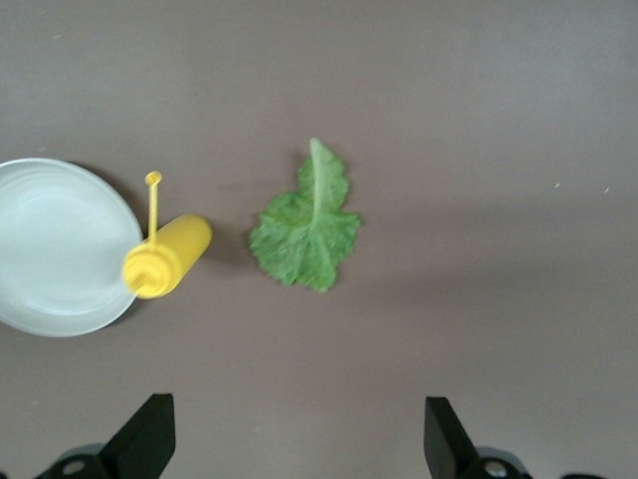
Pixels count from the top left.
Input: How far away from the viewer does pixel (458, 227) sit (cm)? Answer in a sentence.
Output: From where the picture was taken, pixel (458, 227) is about 50.7 cm away.
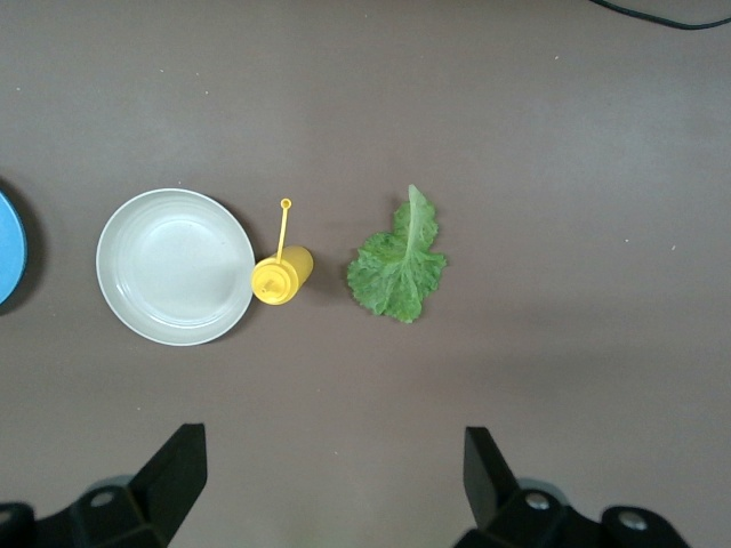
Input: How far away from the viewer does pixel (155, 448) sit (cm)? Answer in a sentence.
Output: From where the picture was taken, pixel (155, 448) is about 61.2 cm away.
